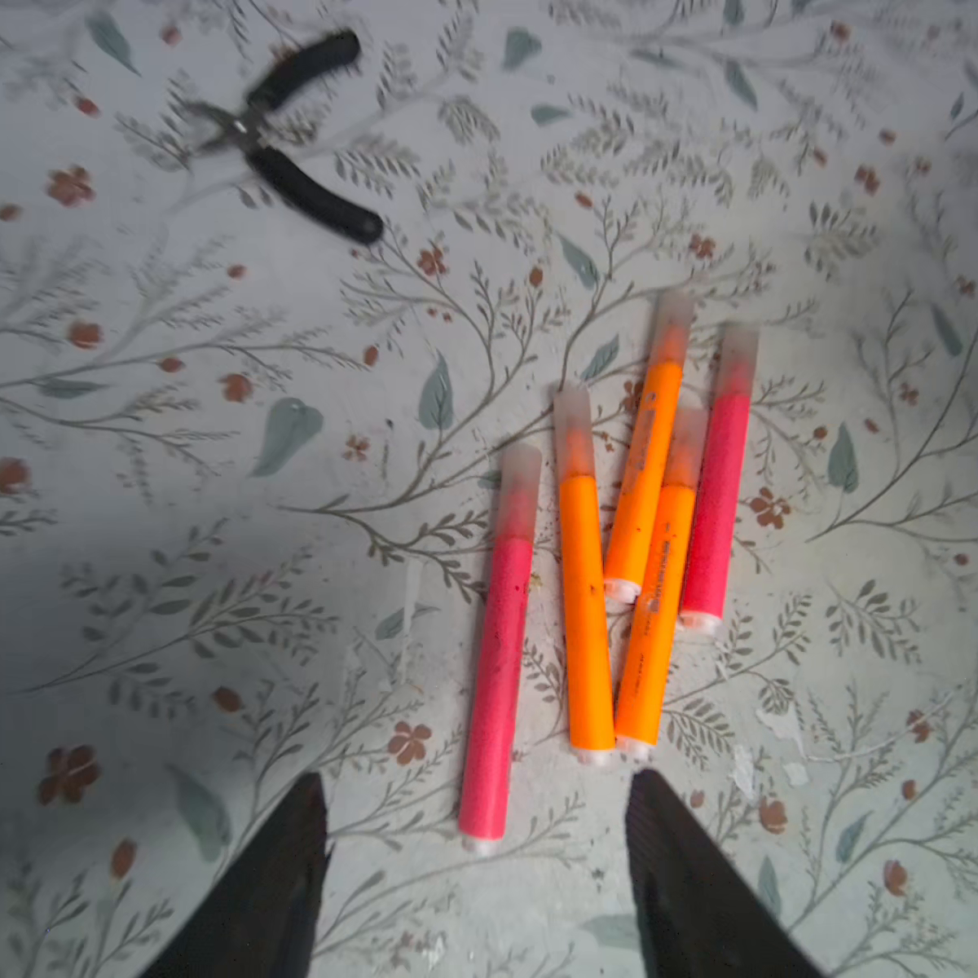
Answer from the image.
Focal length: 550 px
Q: Which edge of the photo, right or left, is the pink pen at <738, 348> nearer to?
A: right
Q: To tow the pink pen at <738, 348> farther from the translucent pen cap at <521, 460>, which way should the robot drag it, left or right?
A: right
